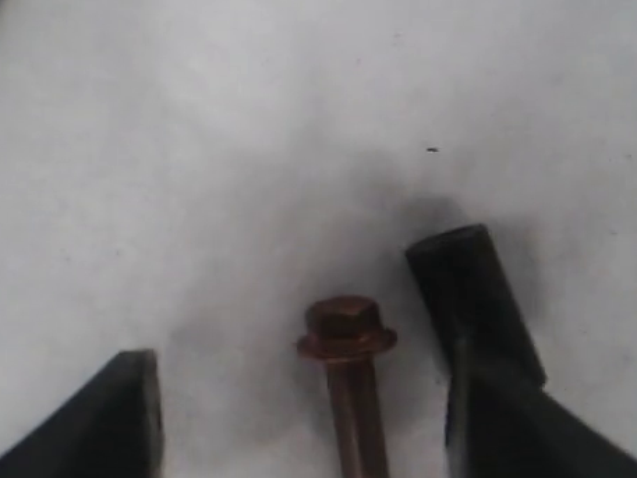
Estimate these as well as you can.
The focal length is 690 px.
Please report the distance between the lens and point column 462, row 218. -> approximately 14.2cm
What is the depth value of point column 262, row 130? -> approximately 13.7cm
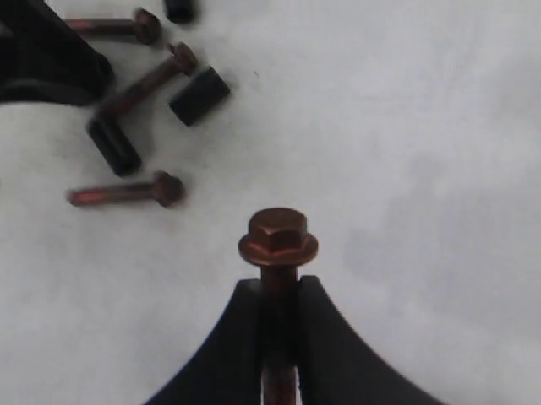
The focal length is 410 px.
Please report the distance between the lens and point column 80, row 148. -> approximately 26.8cm
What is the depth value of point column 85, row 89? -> approximately 23.3cm
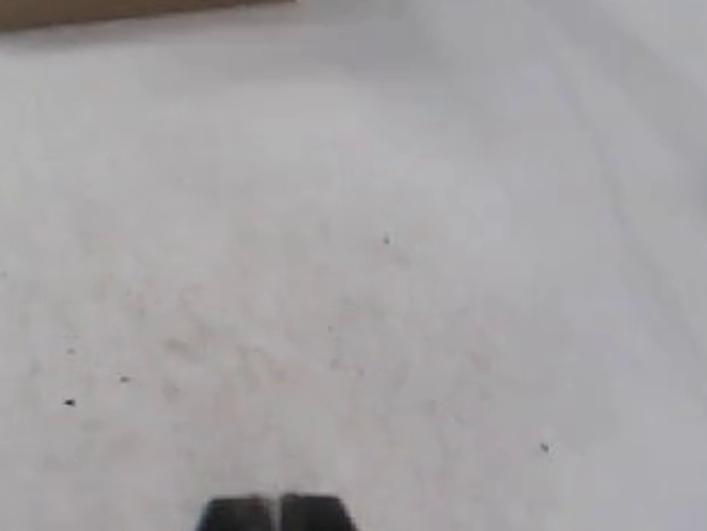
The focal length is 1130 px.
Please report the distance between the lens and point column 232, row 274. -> approximately 34.8cm
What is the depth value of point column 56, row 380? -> approximately 29.3cm
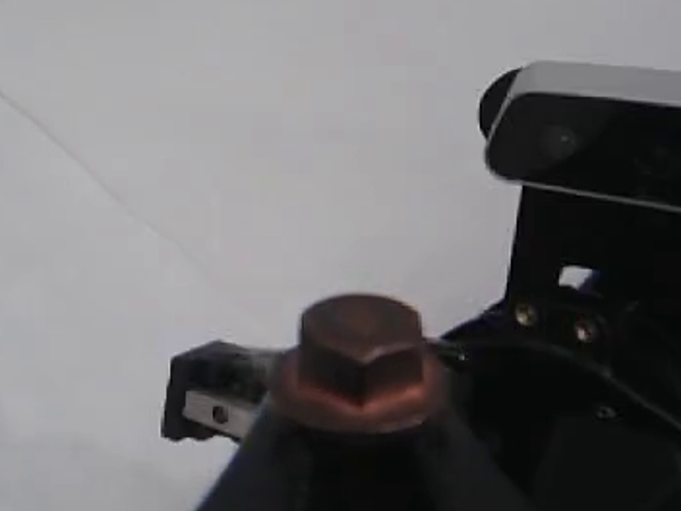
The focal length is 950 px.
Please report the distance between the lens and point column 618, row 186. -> approximately 20.6cm
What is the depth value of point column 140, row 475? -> approximately 52.3cm
